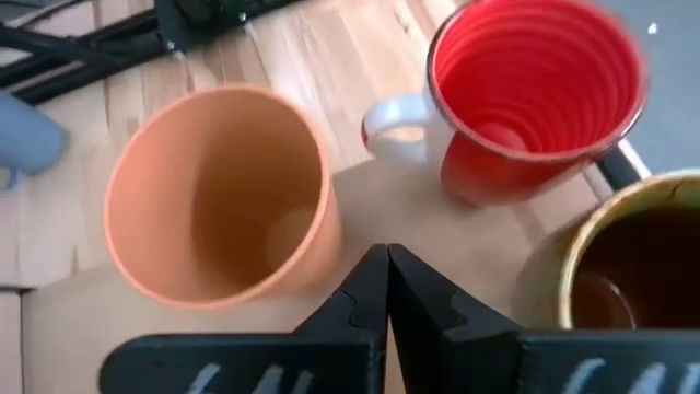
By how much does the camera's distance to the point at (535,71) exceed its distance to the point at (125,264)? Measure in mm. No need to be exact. 67mm.
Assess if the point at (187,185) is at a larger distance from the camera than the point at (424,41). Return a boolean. False
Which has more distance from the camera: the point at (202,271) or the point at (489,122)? The point at (489,122).
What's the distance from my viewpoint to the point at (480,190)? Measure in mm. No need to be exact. 179mm.
